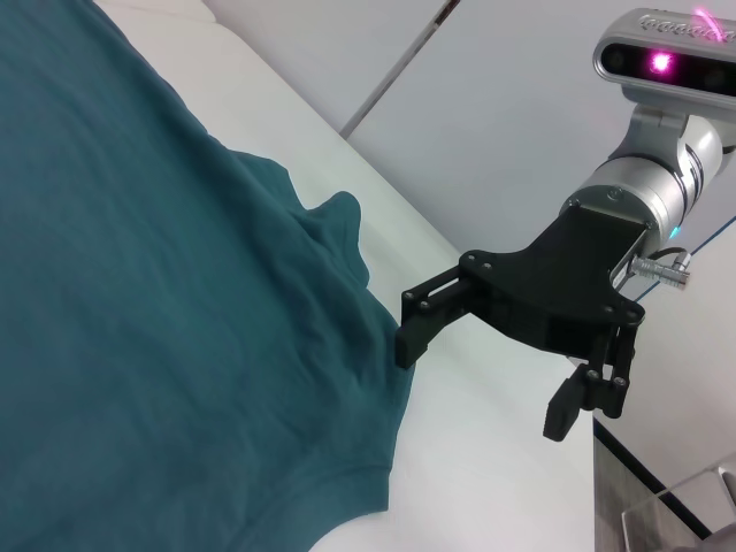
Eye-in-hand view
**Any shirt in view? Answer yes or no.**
Yes

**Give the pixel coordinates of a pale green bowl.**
No pale green bowl in view

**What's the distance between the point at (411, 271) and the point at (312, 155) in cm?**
15.1 cm

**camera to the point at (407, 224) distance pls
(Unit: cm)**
72.2 cm

